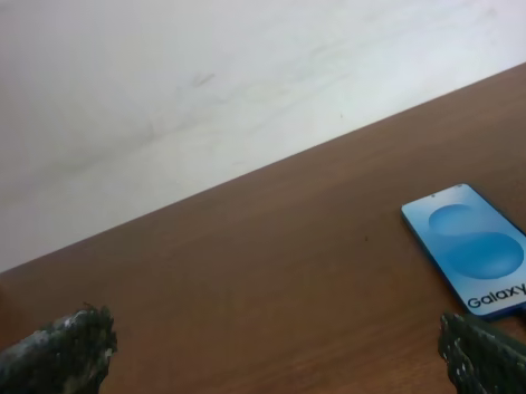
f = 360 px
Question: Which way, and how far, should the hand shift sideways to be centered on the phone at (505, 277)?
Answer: 16.8 centimeters right

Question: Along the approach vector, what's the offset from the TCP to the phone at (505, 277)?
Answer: 15.0 centimeters

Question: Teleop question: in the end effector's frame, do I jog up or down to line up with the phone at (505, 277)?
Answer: down

